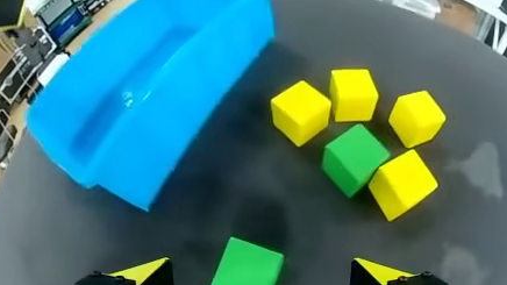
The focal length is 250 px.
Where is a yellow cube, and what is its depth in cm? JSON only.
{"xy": [404, 182], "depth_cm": 12.5}
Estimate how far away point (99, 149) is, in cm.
10.7
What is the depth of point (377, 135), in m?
0.173
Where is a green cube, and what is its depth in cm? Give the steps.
Pixel: (351, 158)
Edges: (333, 139), (370, 176)
Size in pixels = √((370 - 333)² + (176 - 139)²) = 52 px
Actual size ≈ 3.1 cm
Depth = focal length · actual size / size in pixels = 250 · 3.1 / 52 = 14.9 cm
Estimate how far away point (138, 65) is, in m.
0.246
